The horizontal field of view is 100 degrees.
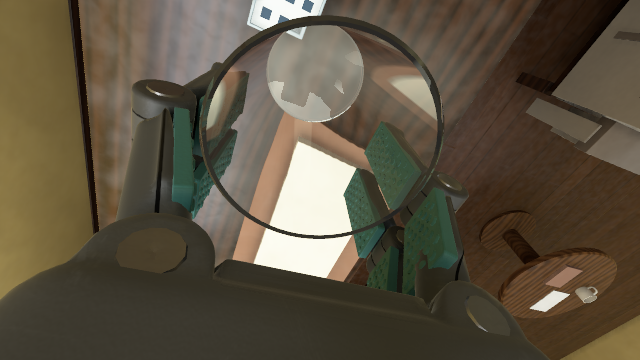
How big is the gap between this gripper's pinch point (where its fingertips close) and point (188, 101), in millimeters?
61

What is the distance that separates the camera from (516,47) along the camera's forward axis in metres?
1.49

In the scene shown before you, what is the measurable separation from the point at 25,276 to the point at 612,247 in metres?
4.34

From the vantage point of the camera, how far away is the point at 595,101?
3.285ft

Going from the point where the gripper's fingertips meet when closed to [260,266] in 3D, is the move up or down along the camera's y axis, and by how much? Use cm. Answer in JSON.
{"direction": "down", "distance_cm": 2.6}

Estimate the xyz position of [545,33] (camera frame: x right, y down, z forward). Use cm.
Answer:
(121.3, -78.8, 145.7)

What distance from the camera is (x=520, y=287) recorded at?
1.78 metres

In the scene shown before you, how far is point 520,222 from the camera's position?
2.19 m

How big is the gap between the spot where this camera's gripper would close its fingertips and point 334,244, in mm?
635

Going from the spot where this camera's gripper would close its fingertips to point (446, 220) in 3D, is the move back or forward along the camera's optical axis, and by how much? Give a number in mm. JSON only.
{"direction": "back", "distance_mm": 53}

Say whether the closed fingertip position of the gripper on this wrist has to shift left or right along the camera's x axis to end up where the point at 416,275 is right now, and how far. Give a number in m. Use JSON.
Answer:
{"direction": "right", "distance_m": 0.034}

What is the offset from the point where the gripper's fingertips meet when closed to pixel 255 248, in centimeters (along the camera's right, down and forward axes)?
(-17.2, 20.3, 63.0)

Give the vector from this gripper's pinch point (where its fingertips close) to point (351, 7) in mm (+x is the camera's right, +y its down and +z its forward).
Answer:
(63, -283, 334)

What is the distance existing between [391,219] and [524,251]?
249.0 cm

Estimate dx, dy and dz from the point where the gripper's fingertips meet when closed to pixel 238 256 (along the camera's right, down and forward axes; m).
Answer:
(-0.224, 0.229, 0.645)

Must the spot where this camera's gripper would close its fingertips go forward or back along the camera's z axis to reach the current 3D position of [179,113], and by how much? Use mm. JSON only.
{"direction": "back", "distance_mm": 59}

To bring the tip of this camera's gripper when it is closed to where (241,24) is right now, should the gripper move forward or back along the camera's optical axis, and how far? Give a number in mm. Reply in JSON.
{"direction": "forward", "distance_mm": 341}

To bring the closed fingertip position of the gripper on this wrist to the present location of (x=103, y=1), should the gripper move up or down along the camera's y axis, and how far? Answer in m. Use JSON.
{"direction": "up", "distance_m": 0.281}

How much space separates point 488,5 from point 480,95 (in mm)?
1359

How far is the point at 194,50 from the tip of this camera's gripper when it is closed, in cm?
47.6
